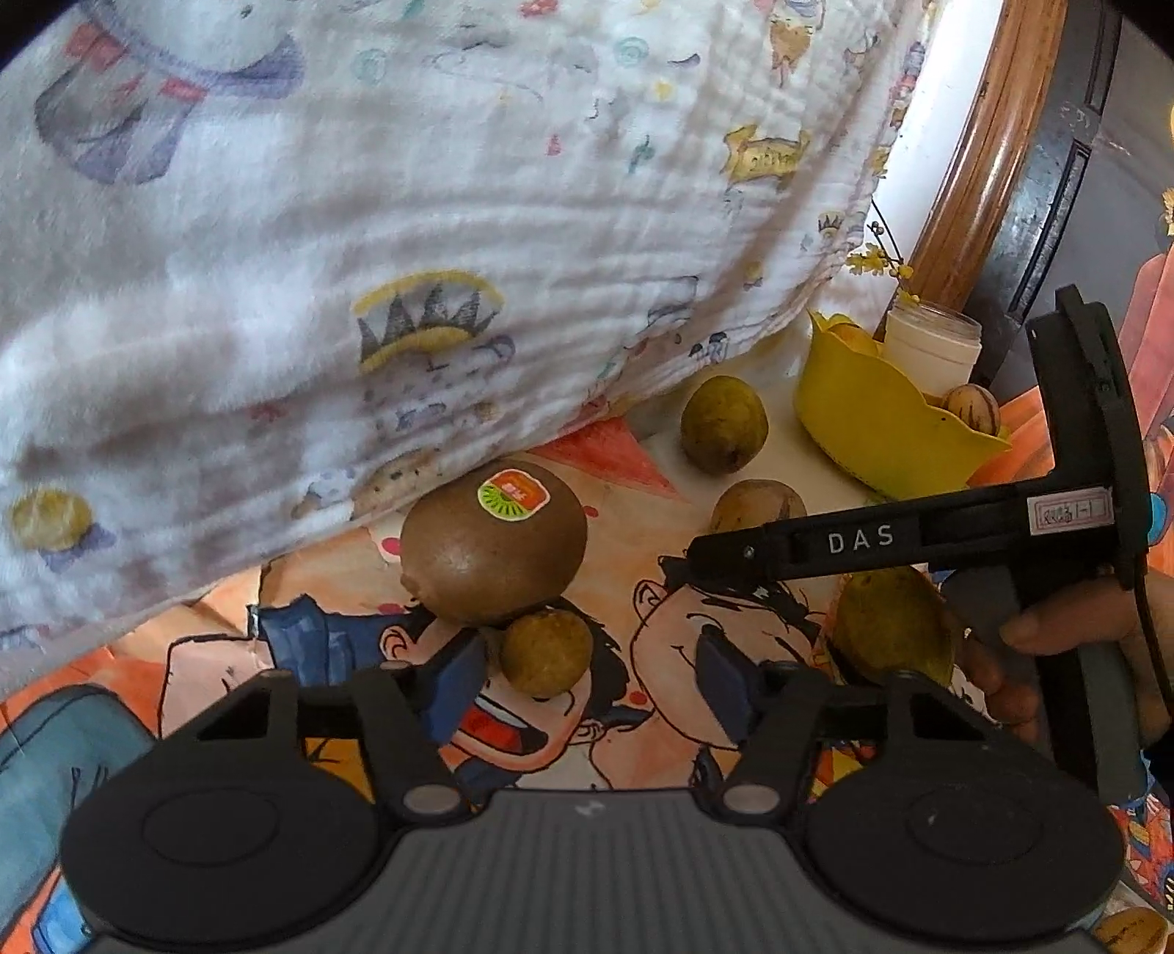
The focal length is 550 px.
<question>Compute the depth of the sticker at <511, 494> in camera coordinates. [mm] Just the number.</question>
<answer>159</answer>
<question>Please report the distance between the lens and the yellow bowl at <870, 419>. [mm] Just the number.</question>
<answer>362</answer>
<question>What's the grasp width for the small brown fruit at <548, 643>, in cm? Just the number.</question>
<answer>2.8</answer>
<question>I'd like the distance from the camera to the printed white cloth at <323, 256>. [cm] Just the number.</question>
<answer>7.1</answer>
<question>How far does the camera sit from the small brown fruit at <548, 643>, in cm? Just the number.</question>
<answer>15.4</answer>
